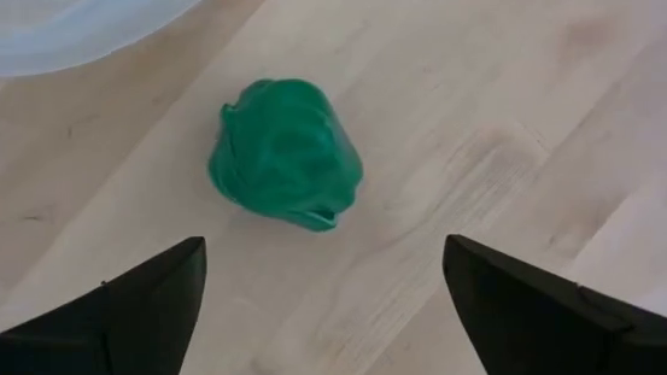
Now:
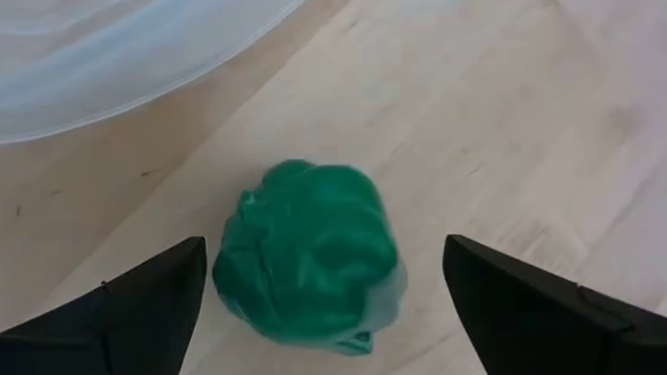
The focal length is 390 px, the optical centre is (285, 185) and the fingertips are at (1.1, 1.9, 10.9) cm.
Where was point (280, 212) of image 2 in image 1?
[245, 115]
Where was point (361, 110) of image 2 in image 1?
[331, 37]
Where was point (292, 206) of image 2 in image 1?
[255, 110]
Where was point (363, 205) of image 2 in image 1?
[311, 107]
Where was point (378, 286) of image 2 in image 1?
[328, 170]
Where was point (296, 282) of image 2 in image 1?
[257, 163]
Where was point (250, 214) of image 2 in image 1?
[227, 119]
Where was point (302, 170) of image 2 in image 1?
[266, 84]
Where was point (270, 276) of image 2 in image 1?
[238, 159]
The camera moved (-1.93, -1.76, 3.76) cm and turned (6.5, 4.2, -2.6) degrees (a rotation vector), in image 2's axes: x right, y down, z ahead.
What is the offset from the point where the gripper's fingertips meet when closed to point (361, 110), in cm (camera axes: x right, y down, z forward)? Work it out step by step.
Match in image 1: (331, 37)
Lens distortion: small
Without the rotation = (331, 37) rotated by (-6.5, -4.2, 2.6) degrees = (306, 88)
Disparity in x = 306 - 361 = -55 px
Pixels from centre = 306 - 285 = 21 px
Depth = (focal length × move right - pixels from centre × move ahead) / disparity = (390 × (-1.93) - 21 × 3.76) / (-55) = (-752.7 - 78.96) / (-55) = -831.66 / (-55) = 15.1 cm
Right of the camera = (x - centre x) × depth / focal length = (361 - 285) × 15.1 / 390 = 2.9 cm
Down from the camera = (y - centre y) × depth / focal length = (110 - 185) × 15.1 / 390 = -2.9 cm
From the fingertips = (right, down, depth) - fingertips = (2.9, -2.9, 15.1) - (1.1, 1.9, 10.9) = (1.8, -4.8, 4.2) cm
Between the fingers? no
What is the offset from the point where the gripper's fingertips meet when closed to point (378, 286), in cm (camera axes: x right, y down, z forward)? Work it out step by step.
Match in image 1: (328, 170)
Lens distortion: small
Without the rotation = (328, 170) rotated by (-6.5, -4.2, 2.6) degrees = (299, 216)
Disparity in x = 299 - 378 = -79 px
Pixels from centre = 299 - 285 = 14 px
Depth = (focal length × move right - pixels from centre × move ahead) / disparity = (390 × (-1.93) - 14 × 3.76) / (-79) = (-752.7 - 52.64) / (-79) = -805.34 / (-79) = 10.2 cm
Right of the camera = (x - centre x) × depth / focal length = (378 - 285) × 10.2 / 390 = 2.4 cm
Down from the camera = (y - centre y) × depth / focal length = (286 - 185) × 10.2 / 390 = 2.6 cm
From the fingertips = (right, down, depth) - fingertips = (2.4, 2.6, 10.2) - (1.1, 1.9, 10.9) = (1.3, 0.7, -0.7) cm
Between the fingers? yes
